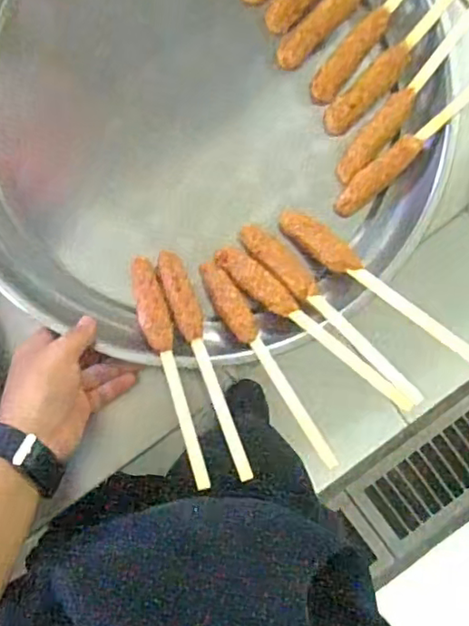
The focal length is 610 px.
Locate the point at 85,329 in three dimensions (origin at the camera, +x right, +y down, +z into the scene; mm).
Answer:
(-121, 15, 491)

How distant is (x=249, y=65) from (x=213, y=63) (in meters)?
0.032

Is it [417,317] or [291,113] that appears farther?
[291,113]

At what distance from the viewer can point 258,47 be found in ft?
1.882

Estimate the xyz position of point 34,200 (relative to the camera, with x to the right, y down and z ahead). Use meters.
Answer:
(-0.176, -0.097, 0.547)

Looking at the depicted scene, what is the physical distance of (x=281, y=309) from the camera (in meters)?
0.525

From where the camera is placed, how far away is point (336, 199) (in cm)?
56.1

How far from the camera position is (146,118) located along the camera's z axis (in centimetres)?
56.8

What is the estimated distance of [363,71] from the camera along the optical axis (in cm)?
56.4

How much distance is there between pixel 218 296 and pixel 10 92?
9.77 inches

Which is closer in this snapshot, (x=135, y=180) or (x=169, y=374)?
(x=169, y=374)

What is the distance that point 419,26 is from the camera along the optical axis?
55.6cm

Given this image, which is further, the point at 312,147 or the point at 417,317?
the point at 312,147

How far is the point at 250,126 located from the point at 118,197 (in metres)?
0.135

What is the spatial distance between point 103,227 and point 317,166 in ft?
0.654

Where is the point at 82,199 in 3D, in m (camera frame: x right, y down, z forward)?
(-0.136, -0.099, 0.557)

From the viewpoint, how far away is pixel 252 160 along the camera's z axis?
57.1 cm

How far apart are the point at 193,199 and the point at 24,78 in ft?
0.570

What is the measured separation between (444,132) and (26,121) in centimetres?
35.9

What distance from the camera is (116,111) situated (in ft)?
1.851

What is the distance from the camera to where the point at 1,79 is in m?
0.544
